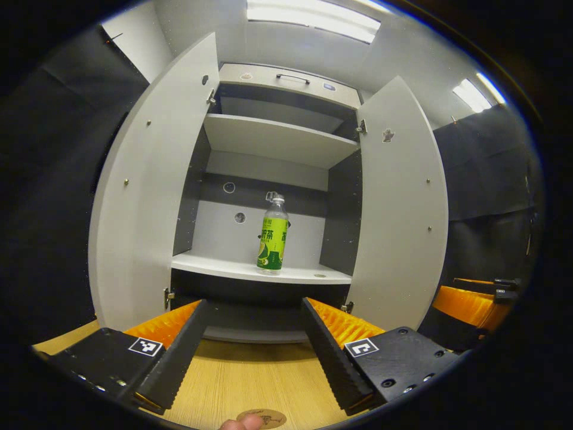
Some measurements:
Operator: distance from camera to point (302,256)? Roughly is fine.
Robot: 0.71 m, roughly.
Operator: camera to the cabinet @ (281,89) distance pls
Roughly is fine.
Robot: Close to 0.48 m.
Operator: How far apart are the bottle @ (273,234) and the cabinet @ (281,89) in real space, point to point? Roughly is fine.
Robot: Just about 0.49 m.
